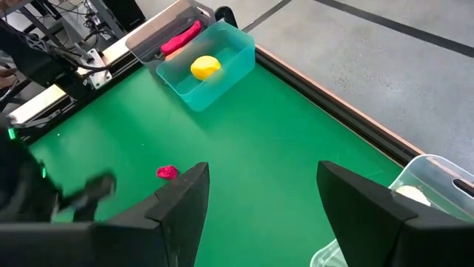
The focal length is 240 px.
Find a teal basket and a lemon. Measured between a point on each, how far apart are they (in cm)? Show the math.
Teal basket: at (223, 41), depth ≈ 57.7 cm
Lemon: at (204, 66), depth ≈ 51.2 cm
Offset in the image plane ≈ 8.4 cm
Depth offset = 57.7 - 51.2 = 6.5 cm
Distance = √(offset in the image plane² + depth offset²) = √(8.4² + 6.5²) = 10.6 cm
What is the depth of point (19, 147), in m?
0.27
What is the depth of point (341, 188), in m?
0.08
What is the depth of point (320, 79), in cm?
157.6
